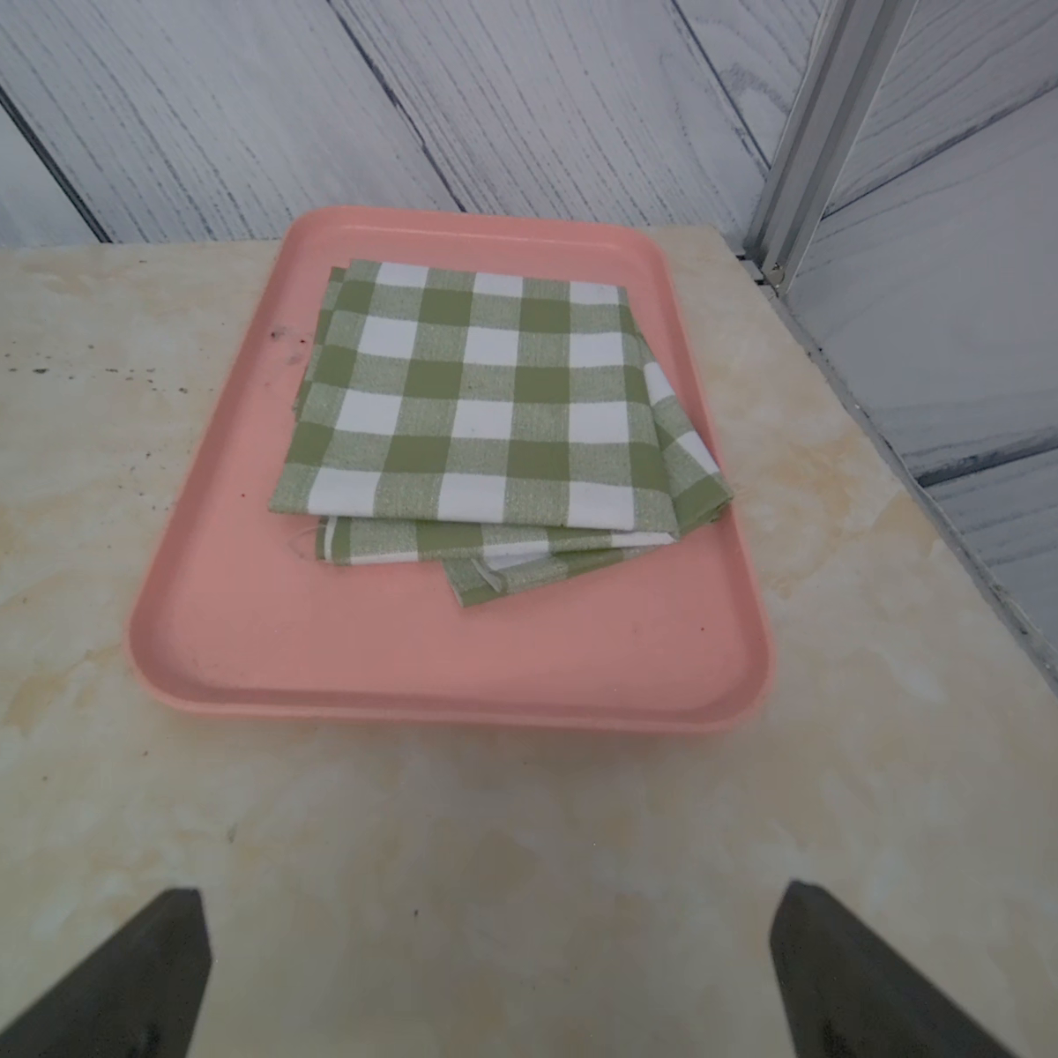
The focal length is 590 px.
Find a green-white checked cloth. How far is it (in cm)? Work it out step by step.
Pixel: (510, 376)
Endpoints: (298, 421), (715, 462)
Apparent size = sqrt((715 - 298)^2 + (462 - 421)^2) = 419 px
True size ≈ 17.3 cm
Distance = focal length * true size / apparent size = 590 * 17.3 / 419 = 24.4 cm
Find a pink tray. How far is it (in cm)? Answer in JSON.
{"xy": [263, 633], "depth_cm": 20.8}
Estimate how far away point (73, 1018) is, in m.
0.067
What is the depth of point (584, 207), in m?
0.381
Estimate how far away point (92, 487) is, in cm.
24.5
